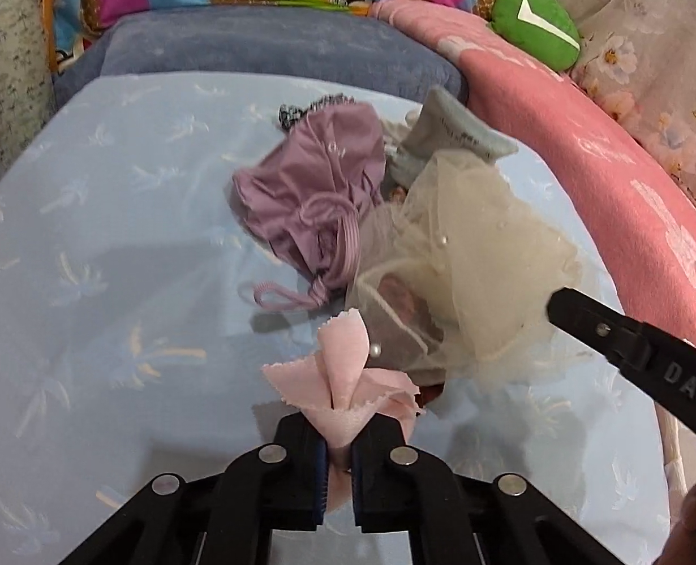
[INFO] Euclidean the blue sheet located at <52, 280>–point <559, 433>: 364 mm
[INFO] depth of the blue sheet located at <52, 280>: 170 mm
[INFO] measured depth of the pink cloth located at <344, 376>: 106 mm
